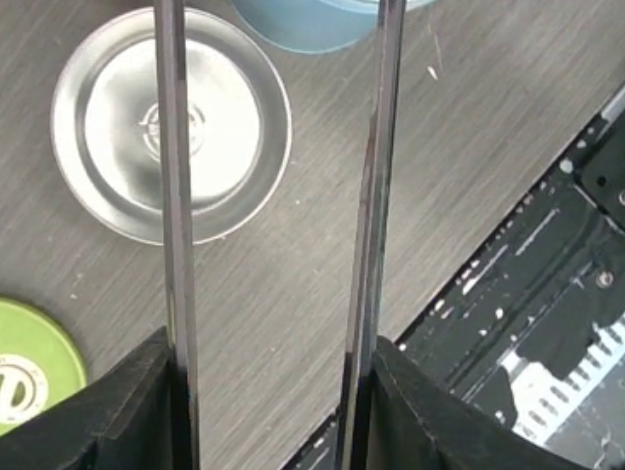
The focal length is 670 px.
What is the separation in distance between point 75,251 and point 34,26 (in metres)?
0.126

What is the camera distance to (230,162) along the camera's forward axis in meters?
0.384

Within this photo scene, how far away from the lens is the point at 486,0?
1.330 feet

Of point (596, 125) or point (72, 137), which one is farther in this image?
point (596, 125)

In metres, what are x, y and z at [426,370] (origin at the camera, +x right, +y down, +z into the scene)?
(0.074, 0.088, 0.435)

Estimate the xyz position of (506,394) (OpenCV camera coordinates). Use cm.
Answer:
(12.9, 10.6, 44.6)

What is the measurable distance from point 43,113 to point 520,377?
34.0 cm

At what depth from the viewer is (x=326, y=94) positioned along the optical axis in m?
0.397

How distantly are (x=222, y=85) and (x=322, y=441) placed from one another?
0.232 meters

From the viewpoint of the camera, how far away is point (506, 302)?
0.437m

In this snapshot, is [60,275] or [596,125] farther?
[596,125]

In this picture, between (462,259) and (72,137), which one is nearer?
(72,137)

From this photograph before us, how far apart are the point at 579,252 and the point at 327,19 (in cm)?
24.7

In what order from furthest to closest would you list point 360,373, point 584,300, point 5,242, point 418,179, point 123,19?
point 584,300, point 418,179, point 5,242, point 123,19, point 360,373

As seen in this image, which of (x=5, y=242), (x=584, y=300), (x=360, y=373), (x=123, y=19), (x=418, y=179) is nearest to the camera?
(x=360, y=373)

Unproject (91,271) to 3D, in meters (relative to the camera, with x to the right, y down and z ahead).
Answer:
(-0.131, 0.022, 0.388)

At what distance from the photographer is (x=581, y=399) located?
456mm

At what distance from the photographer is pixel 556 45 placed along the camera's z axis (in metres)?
0.418

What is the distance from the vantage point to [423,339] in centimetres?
43.1

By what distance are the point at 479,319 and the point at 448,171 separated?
98 mm

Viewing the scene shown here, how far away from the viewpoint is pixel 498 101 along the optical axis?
41.6 centimetres

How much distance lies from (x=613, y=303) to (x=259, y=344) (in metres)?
0.236

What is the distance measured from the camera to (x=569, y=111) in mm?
426
